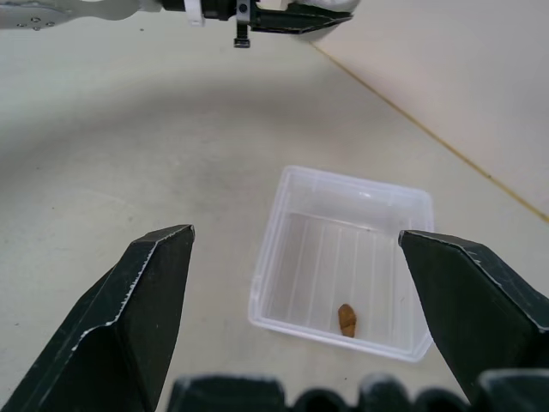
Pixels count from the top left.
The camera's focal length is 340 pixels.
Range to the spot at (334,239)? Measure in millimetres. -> 260 millimetres.
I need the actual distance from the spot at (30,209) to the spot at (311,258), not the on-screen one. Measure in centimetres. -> 21.8 centimetres.
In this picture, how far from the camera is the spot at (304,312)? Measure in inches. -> 8.9 inches.
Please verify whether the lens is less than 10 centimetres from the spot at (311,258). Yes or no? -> No.
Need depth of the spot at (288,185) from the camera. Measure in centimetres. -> 27.9 centimetres.
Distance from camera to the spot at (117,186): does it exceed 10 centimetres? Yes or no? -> Yes.
